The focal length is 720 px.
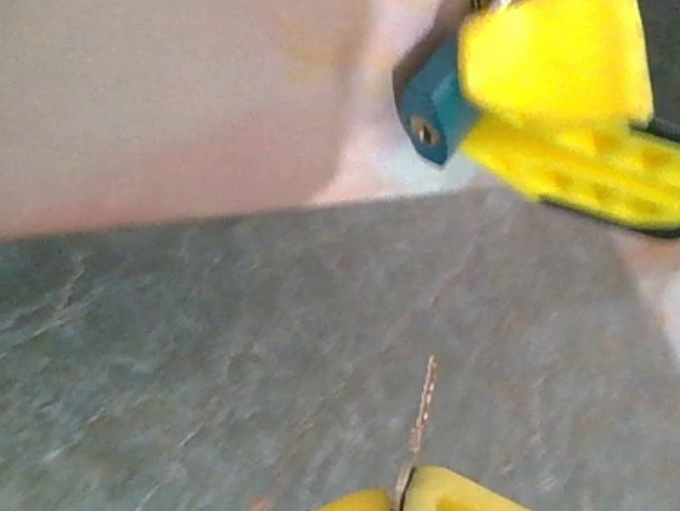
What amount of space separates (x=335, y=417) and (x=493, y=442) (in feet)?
0.372

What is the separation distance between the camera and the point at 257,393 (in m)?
0.255

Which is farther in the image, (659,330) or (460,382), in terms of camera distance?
(659,330)

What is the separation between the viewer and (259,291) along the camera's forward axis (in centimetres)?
28.0

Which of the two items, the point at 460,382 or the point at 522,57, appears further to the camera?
the point at 460,382

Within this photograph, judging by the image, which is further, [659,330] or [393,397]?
[659,330]

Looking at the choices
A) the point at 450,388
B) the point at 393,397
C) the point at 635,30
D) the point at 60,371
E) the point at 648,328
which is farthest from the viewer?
the point at 648,328

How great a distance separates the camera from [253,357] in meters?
0.262

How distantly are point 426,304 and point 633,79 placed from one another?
244 mm

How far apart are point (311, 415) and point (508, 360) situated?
0.170m

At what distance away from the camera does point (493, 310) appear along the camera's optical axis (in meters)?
0.418

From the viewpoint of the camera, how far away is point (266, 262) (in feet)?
0.953

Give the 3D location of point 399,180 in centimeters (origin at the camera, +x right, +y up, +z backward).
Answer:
(1.4, 1.8, -17.3)

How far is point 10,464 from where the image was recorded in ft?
0.608

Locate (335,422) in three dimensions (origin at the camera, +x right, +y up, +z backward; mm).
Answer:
(-1, -65, -278)

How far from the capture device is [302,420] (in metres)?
0.266

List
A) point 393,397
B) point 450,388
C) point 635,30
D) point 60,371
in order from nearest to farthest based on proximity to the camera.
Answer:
point 635,30 → point 60,371 → point 393,397 → point 450,388

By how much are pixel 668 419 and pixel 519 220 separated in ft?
0.693

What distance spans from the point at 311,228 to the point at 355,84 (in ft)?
0.597

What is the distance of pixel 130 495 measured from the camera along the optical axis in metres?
0.204

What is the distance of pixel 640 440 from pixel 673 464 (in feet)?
0.178

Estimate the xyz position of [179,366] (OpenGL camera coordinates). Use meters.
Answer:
(-0.052, -0.036, -0.237)

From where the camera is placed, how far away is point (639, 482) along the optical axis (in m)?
0.460
